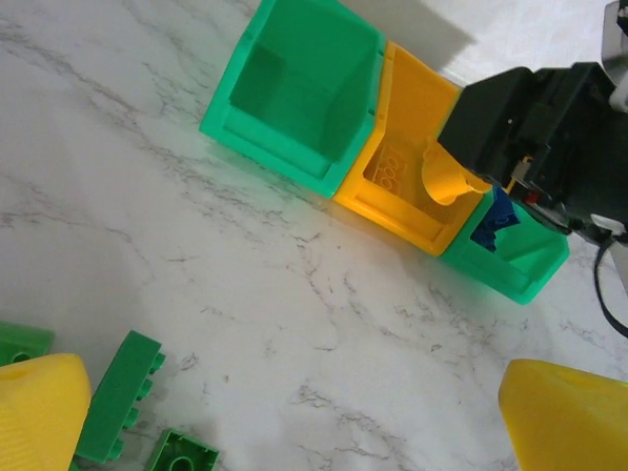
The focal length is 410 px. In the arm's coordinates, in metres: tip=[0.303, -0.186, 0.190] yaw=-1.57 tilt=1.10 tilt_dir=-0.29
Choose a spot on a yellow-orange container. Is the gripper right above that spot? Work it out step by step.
Yellow-orange container: pixel (422, 100)
Going straight down, the gripper lands at: (138, 432)
Offset right in the picture ≈ 0.214 m
Offset up in the picture ≈ 0.329 m
Picture right, in the arm's axes = (cos(yaw), sin(yaw)) = (cos(-1.57), sin(-1.57)) = (0.001, -1.000)
Picture up, in the arm's axes = (-sin(yaw), cos(yaw)) = (1.000, 0.001)
Move = offset right · picture right + offset up · picture up = 0.214 · (0.001, -1.000) + 0.329 · (1.000, 0.001) = (0.329, -0.214) m
Goal = tip + move = (0.303, -0.186) + (0.329, -0.214) = (0.632, -0.400) m
Distance to move = √(0.329² + (-0.214)²) = 0.392 m
Lined up (within 0.02 m)? 0.392 ≥ 0.02, so no
